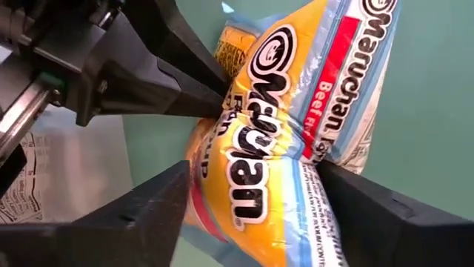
> Distance of the teal bin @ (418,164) from the lens? A rough figure will do.
113 millimetres
> Distance of the packet @ (308,80) from the lens? A rough figure will do.
88 millimetres
> Operator question: how far should I jog the arm left/right and up/down to center on the packet @ (308,80)? A rough figure will do.
16 millimetres to the right / 43 millimetres up
> Sideways move to line up with the teal bin, please. A rough figure will do.
76 millimetres to the right
